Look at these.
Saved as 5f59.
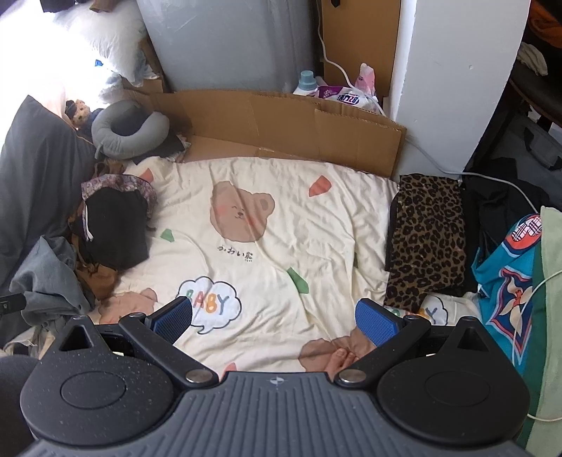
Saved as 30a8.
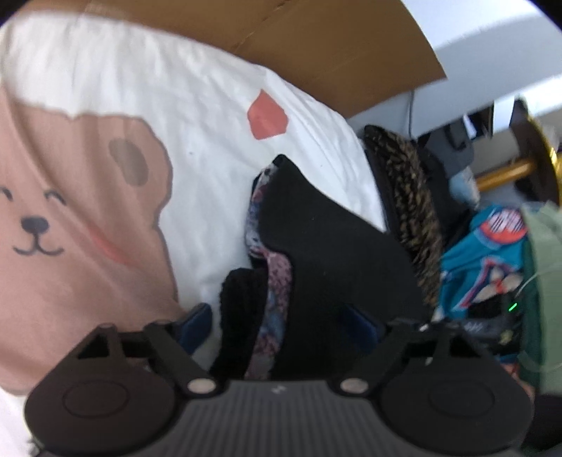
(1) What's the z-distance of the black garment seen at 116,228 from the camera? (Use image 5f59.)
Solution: 63.5 cm
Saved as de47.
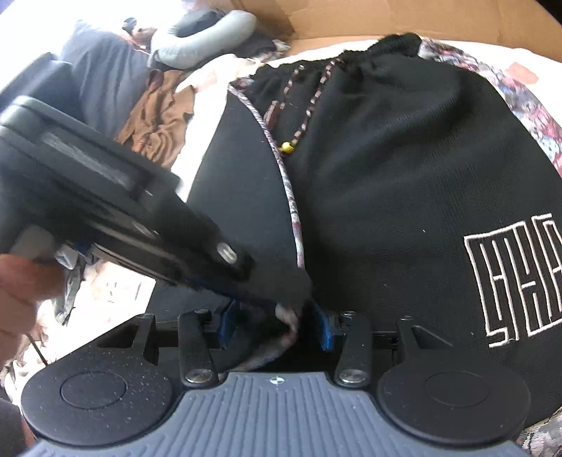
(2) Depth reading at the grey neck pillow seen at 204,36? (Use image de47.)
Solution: 47.1 cm
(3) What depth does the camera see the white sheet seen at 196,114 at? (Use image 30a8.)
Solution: 18.5 cm
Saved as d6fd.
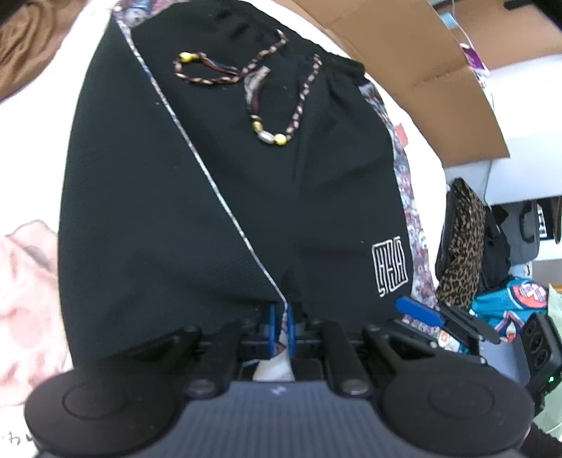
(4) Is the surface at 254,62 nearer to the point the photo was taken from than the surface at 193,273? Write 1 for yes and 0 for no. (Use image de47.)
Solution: 0
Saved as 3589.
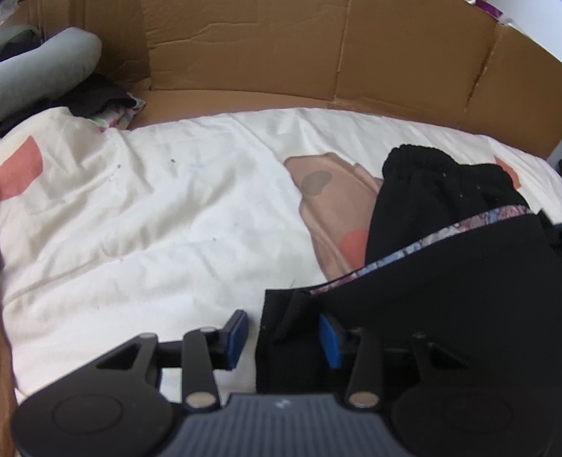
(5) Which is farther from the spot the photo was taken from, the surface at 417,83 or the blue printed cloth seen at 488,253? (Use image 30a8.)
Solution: the blue printed cloth seen at 488,253
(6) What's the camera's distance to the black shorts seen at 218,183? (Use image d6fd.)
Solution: 21.8 cm
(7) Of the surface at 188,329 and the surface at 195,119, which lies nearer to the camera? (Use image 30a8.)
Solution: the surface at 188,329
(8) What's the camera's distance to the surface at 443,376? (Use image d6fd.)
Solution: 5.5 cm
